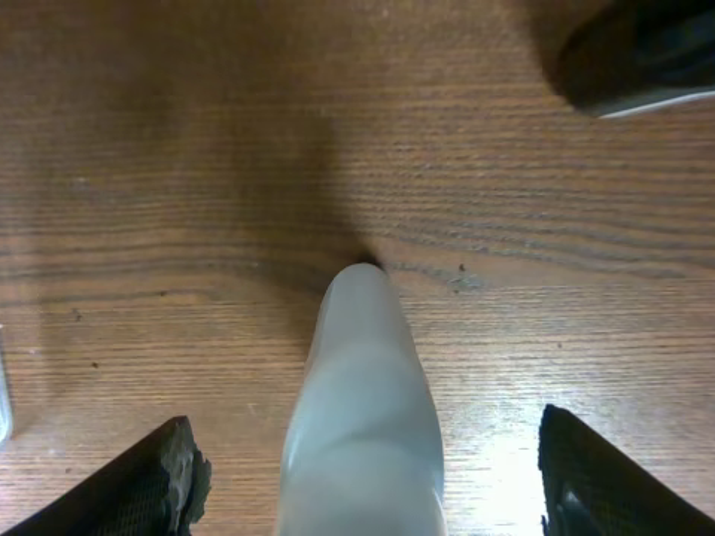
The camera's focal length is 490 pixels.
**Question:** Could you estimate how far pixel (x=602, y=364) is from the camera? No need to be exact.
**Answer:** 7 in

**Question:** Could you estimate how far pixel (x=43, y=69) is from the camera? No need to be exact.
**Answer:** 6 in

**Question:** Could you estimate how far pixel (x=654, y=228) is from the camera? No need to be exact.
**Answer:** 7 in

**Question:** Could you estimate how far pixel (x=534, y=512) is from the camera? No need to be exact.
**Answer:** 8 in

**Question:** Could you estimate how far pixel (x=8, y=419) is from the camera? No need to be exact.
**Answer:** 7 in

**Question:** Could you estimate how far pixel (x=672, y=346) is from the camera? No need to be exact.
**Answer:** 7 in

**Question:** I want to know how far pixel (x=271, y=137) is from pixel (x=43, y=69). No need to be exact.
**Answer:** 3 in

